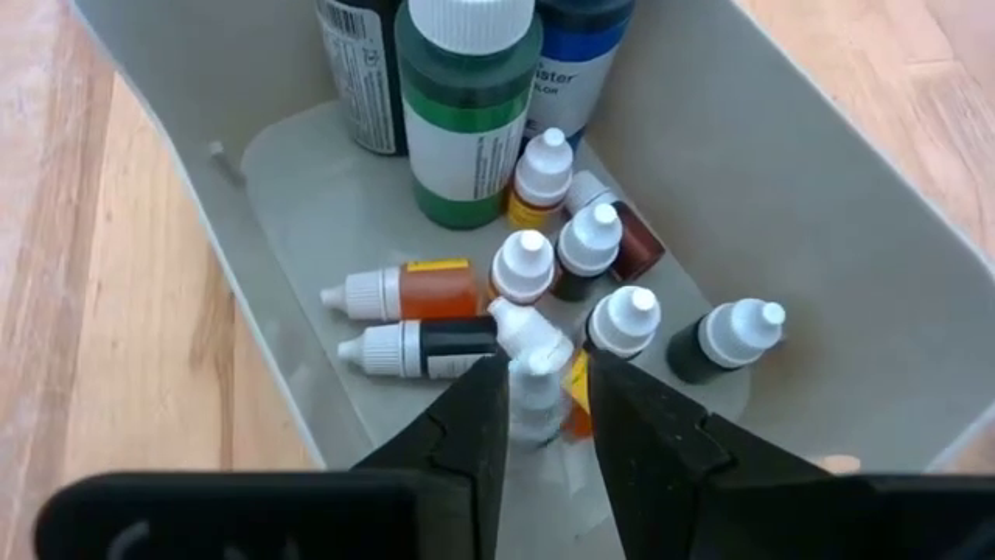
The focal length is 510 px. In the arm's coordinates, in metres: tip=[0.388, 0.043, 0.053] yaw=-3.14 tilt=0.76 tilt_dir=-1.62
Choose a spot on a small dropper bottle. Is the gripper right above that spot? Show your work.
Small dropper bottle: pixel (537, 381)
Going straight down, the gripper lands at: (539, 383)
Gap right in the image ≈ -0.001 m
Gap up in the image ≈ 0.000 m
Image right, in the arm's axes = (cos(yaw), sin(yaw)) = (cos(-3.14), sin(-3.14)) = (-1.000, -0.002)
Image up, in the arm's axes = (-sin(yaw), cos(yaw)) = (0.002, -1.000)
Move = gap right · image right + gap up · image up = -0.001 · (-1.000, -0.002) + 0.000 · (0.002, -1.000) = (0.001, 0.000) m
Goal = tip + move = (0.388, 0.043) + (0.001, 0.000) = (0.389, 0.043) m
Distance to move = √(0.001² + 0.000²) = 0.001 m
Lined up (within 0.02 m)? 0.001 < 0.02, so yes
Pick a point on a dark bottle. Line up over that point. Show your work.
Dark bottle: pixel (719, 338)
Going straight down, the gripper lands at: (539, 383)
Gap right in the image ≈ 0.049 m
Gap up in the image ≈ 0.013 m
Image right, in the arm's axes = (cos(yaw), sin(yaw)) = (cos(-3.14), sin(-3.14)) = (-1.000, -0.002)
Image up, in the arm's axes = (-sin(yaw), cos(yaw)) = (0.002, -1.000)
Move = gap right · image right + gap up · image up = 0.049 · (-1.000, -0.002) + 0.013 · (0.002, -1.000) = (-0.049, -0.013) m
Goal = tip + move = (0.388, 0.043) + (-0.049, -0.013) = (0.339, 0.030) m
Distance to move = √((-0.049)² + (-0.013)²) = 0.051 m
Lined up before moving (within 0.02 m)? 0.051 ≥ 0.02, so no
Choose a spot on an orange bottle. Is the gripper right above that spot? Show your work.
Orange bottle: pixel (408, 290)
Going straight down, the gripper lands at: (539, 383)
Gap right in the image ≈ -0.037 m
Gap up in the image ≈ 0.030 m
Image right, in the arm's axes = (cos(yaw), sin(yaw)) = (cos(-3.14), sin(-3.14)) = (-1.000, -0.002)
Image up, in the arm's axes = (-sin(yaw), cos(yaw)) = (0.002, -1.000)
Move = gap right · image right + gap up · image up = -0.037 · (-1.000, -0.002) + 0.030 · (0.002, -1.000) = (0.037, -0.030) m
Goal = tip + move = (0.388, 0.043) + (0.037, -0.030) = (0.425, 0.013) m
Distance to move = √(0.037² + (-0.030)²) = 0.048 m
Lined up (within 0.02 m)? 0.048 ≥ 0.02, so no
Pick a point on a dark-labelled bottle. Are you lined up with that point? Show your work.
Dark-labelled bottle: pixel (420, 349)
Going straight down, the gripper lands at: (539, 383)
Gap right in the image ≈ -0.032 m
Gap up in the image ≈ 0.013 m
Image right, in the arm's axes = (cos(yaw), sin(yaw)) = (cos(-3.14), sin(-3.14)) = (-1.000, -0.002)
Image up, in the arm's axes = (-sin(yaw), cos(yaw)) = (0.002, -1.000)
Move = gap right · image right + gap up · image up = -0.032 · (-1.000, -0.002) + 0.013 · (0.002, -1.000) = (0.032, -0.013) m
Goal = tip + move = (0.388, 0.043) + (0.032, -0.013) = (0.420, 0.030) m
Distance to move = √(0.032² + (-0.013)²) = 0.035 m
Lined up (within 0.02 m)? 0.035 ≥ 0.02, so no
